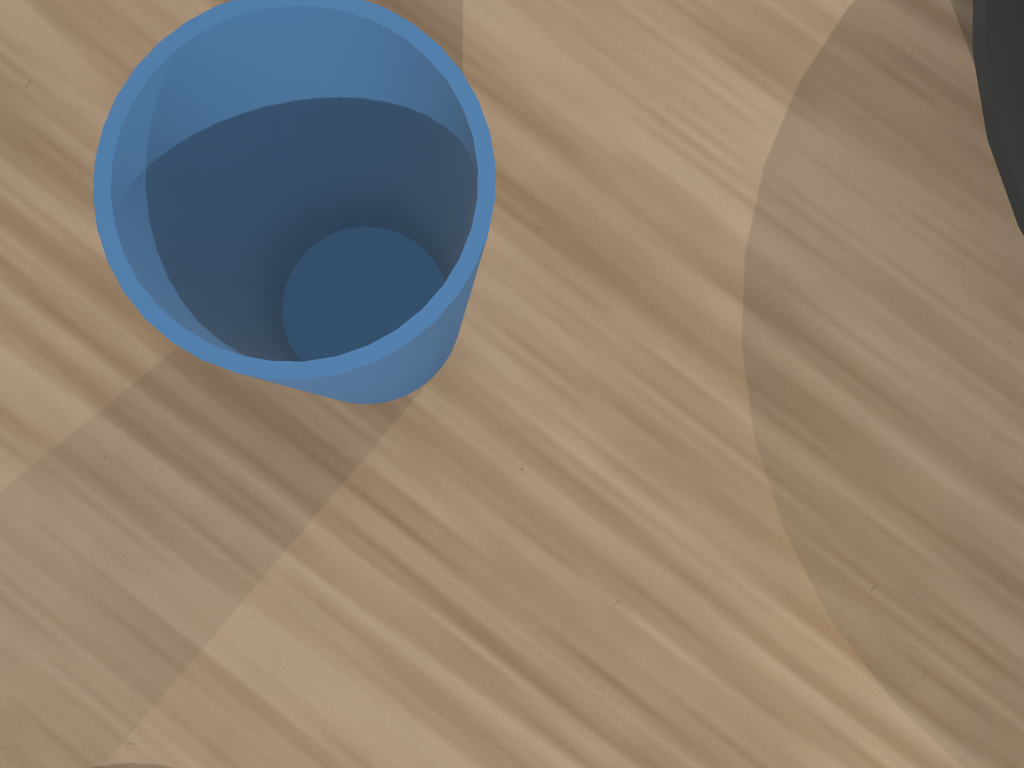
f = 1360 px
The cup located at [299, 195] lies at roughly 31.2 centimeters from the camera.
Taking depth into account, the cup located at [299, 195] and the spot at [452, 462] are 7.6 centimeters apart.
When the spot at [220, 19] and the spot at [1005, 102] are compared by distance to the camera, the closer is the spot at [220, 19].
From the camera's viewpoint, the farther of the spot at [452, 462] and the spot at [436, 47] is the spot at [452, 462].
The camera depth at the spot at [327, 334] is 33.8 centimeters.
The distance from the camera to the spot at [565, 638] is 33.2 centimeters.
